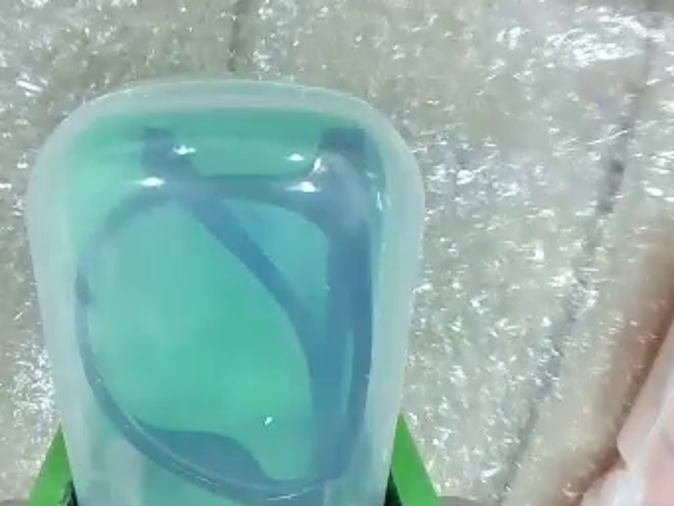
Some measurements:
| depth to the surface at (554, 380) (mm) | 185 |
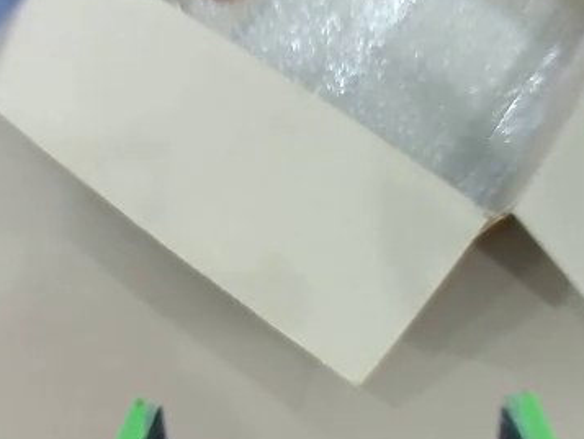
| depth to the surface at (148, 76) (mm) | 355 |
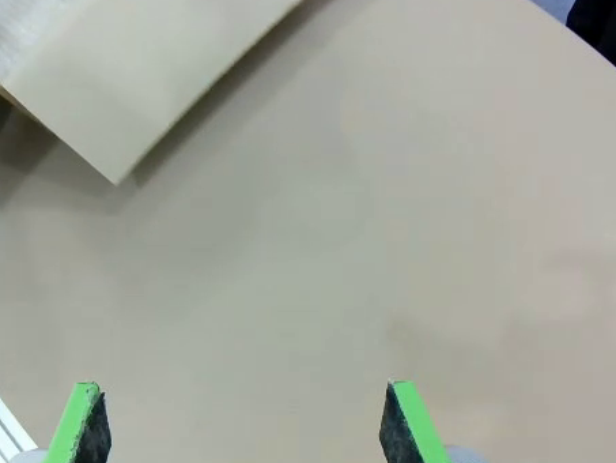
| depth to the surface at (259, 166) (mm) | 376 |
